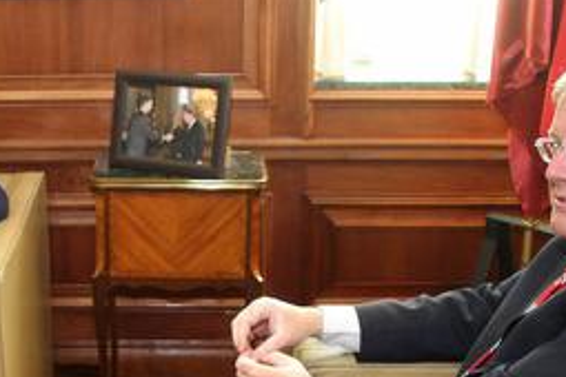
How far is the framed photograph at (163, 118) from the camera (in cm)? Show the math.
Edges: (111, 124), (230, 124)
Physical size ~ 30.5 cm
Size in pixels = 230 - 111 = 119 px
Focal length ~ 1180 px
Depth = focal length * physical size / size in pixels = 1180 * 30.5 / 119 = 302.4 cm
